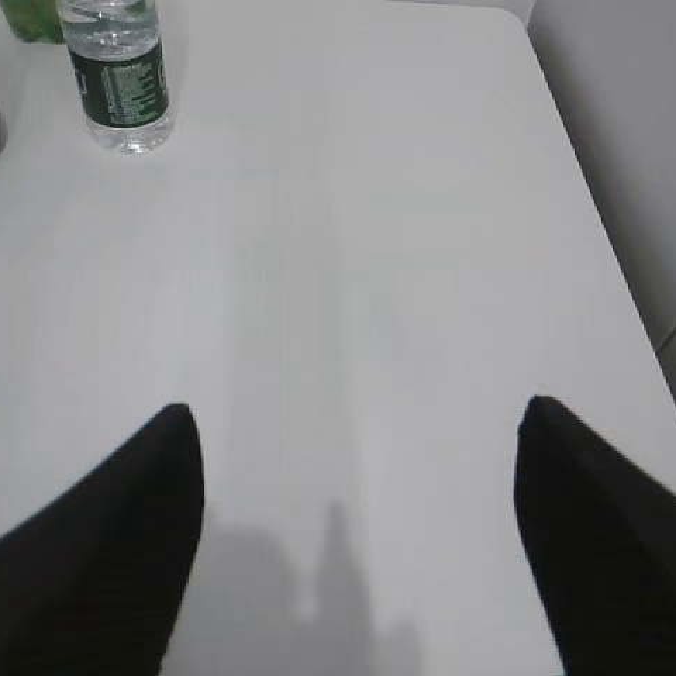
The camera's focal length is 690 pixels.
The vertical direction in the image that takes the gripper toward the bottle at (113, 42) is up.
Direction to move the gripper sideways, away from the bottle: right.
